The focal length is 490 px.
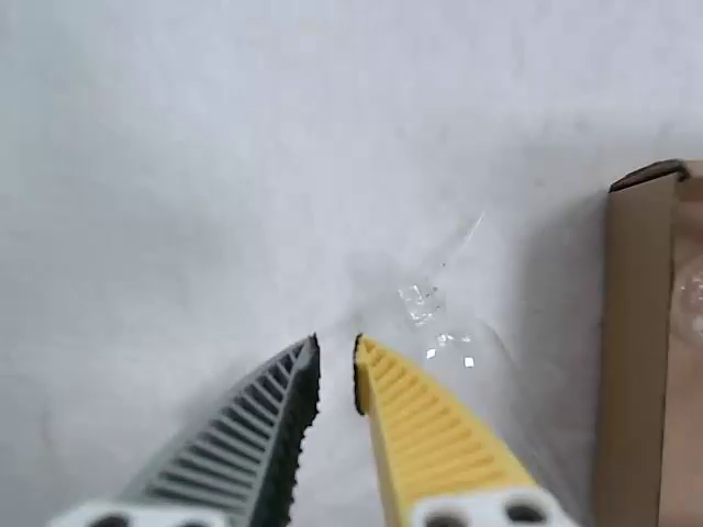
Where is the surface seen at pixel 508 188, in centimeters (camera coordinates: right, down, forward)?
(6.5, -3.2, 20.8)

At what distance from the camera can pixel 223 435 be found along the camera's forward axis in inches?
3.69

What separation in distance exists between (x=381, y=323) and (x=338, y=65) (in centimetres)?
11.3

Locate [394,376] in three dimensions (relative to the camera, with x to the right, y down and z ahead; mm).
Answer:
(10, 26, 118)

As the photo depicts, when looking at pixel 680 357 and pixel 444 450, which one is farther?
pixel 680 357

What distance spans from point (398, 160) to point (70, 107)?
0.147 metres

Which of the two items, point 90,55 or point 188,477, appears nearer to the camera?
point 188,477

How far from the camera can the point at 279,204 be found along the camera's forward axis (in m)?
0.213

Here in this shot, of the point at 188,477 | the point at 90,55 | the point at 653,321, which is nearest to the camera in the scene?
the point at 188,477

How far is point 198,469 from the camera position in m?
0.086

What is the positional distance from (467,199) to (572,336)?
0.233 feet

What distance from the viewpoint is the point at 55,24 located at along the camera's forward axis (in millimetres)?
224

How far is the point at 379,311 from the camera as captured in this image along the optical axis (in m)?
0.209

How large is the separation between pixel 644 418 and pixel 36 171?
259 millimetres

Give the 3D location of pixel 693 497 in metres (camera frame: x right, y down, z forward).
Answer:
(0.139, 0.095, 0.201)

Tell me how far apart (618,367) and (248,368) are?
0.477 ft

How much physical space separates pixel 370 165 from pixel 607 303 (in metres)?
0.112

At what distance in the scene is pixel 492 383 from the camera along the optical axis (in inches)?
8.09

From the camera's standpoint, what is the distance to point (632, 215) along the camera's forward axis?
18.1 cm

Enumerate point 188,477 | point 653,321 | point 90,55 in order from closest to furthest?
1. point 188,477
2. point 653,321
3. point 90,55

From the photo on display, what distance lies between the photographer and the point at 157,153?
21.7cm

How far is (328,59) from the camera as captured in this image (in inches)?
8.49

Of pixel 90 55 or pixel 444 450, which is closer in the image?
pixel 444 450
